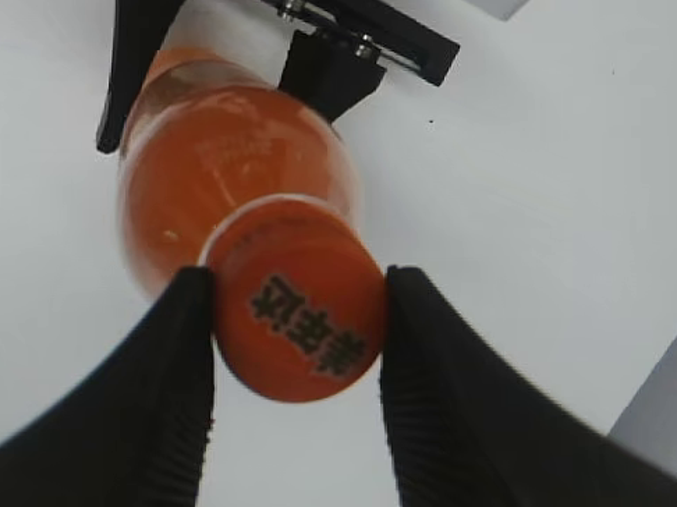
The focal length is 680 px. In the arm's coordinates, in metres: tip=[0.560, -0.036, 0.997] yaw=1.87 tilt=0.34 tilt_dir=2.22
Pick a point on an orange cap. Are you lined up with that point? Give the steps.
Orange cap: pixel (302, 321)
Going straight down, the gripper lands at: (302, 324)
Error right in the picture: about -0.004 m
Error up in the picture: about 0.008 m
Picture right, in the arm's axes = (cos(yaw), sin(yaw)) = (cos(1.87), sin(1.87)) = (-0.295, 0.956)
Picture up, in the arm's axes = (-sin(yaw), cos(yaw)) = (-0.956, -0.295)
Move = error right * picture right + error up * picture up = -0.004 * (-0.295, 0.956) + 0.008 * (-0.956, -0.295) = (-0.006, -0.006) m
New position = tip + move = (0.560, -0.036) + (-0.006, -0.006) = (0.554, -0.042) m
Length of the move = sqrt((-0.006)^2 + (-0.006)^2) = 0.008 m
Lined up (within 0.02 m)? 0.008 < 0.02, so yes
